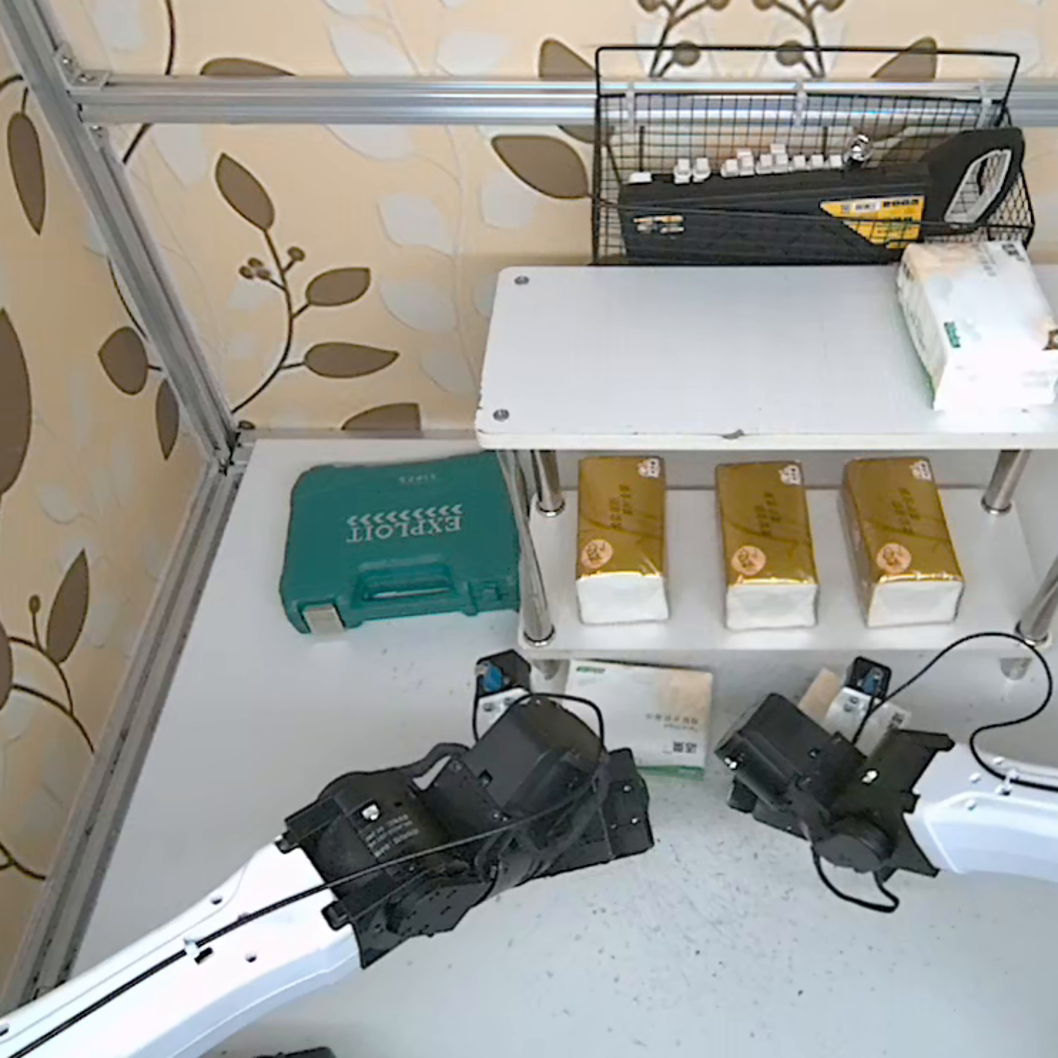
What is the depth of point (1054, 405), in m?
0.763
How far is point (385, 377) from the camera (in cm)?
119.7
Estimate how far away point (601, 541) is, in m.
0.957
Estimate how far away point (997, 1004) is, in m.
0.837
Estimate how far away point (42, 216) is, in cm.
93.8
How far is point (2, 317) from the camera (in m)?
0.878
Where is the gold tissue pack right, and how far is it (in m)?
(908, 566), 0.935 m
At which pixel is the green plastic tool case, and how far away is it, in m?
(407, 536), 1.070 m
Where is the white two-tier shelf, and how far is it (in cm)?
(702, 370), 79.6 cm
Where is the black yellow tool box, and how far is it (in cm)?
(851, 200), 81.9 cm
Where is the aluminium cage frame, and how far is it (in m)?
(117, 120), 0.966 m
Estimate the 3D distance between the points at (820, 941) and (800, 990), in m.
0.046
